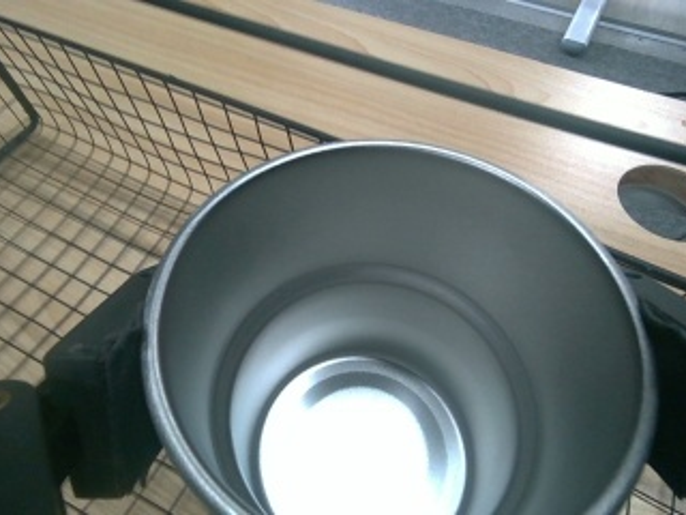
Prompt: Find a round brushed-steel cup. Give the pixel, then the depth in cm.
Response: 393,322, 12 centimetres

